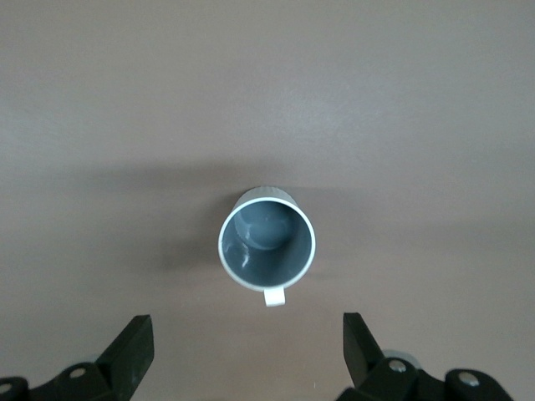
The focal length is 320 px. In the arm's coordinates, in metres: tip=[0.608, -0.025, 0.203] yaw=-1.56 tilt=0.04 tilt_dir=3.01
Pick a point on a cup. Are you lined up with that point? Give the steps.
Cup: pixel (266, 246)
Where the gripper would land: (259, 226)
Gap right in the picture ≈ 0.008 m
Gap up in the picture ≈ -0.023 m
Picture right, in the arm's axes = (cos(yaw), sin(yaw)) = (cos(-1.56), sin(-1.56)) = (0.011, -1.000)
Picture up, in the arm's axes = (-sin(yaw), cos(yaw)) = (1.000, 0.011)
Move = gap right × picture right + gap up × picture up = 0.008 × (0.011, -1.000) + (-0.023) × (1.000, 0.011) = (-0.023, -0.008) m
New position = tip + move = (0.608, -0.025) + (-0.023, -0.008) = (0.585, -0.033) m
Distance to move = √((-0.023)² + (-0.008)²) = 0.024 m
Lined up (within 0.02 m)? 0.024 ≥ 0.02, so no
